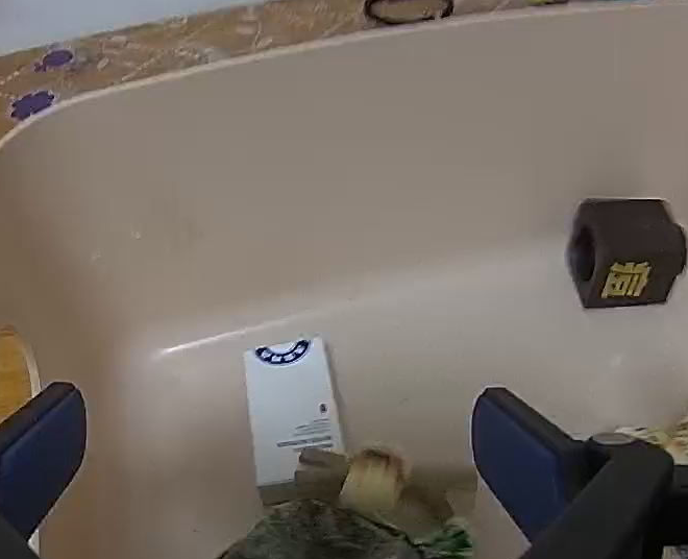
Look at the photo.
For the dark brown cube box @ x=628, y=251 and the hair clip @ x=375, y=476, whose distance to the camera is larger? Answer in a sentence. Of the dark brown cube box @ x=628, y=251 and the hair clip @ x=375, y=476, the more remote from the camera is the dark brown cube box.
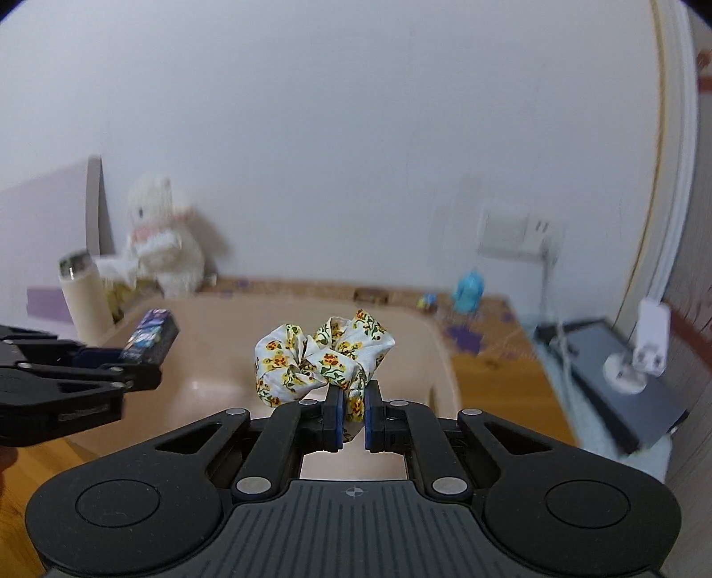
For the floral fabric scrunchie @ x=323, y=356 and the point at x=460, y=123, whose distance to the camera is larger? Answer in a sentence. Of the floral fabric scrunchie @ x=323, y=356 and the point at x=460, y=123, the more remote from the camera is the point at x=460, y=123.
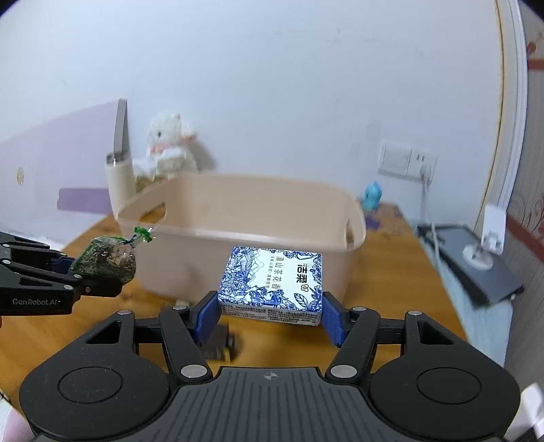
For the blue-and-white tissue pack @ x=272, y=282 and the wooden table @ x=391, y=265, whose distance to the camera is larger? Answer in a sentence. Of the blue-and-white tissue pack @ x=272, y=282 and the wooden table @ x=391, y=265, the more remote from the camera is the wooden table.
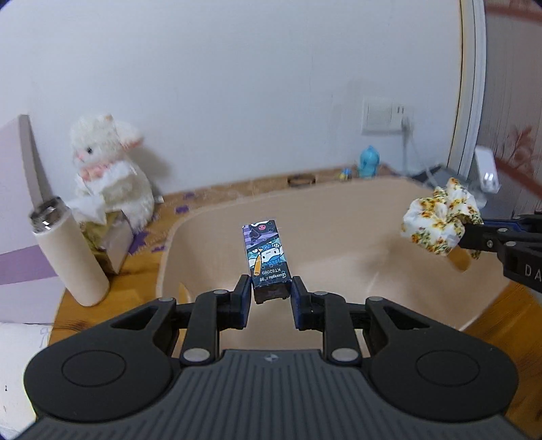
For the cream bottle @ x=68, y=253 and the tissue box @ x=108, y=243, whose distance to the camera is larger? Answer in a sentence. Of the cream bottle @ x=68, y=253 and the tissue box @ x=108, y=243, the more remote from the camera is the tissue box.
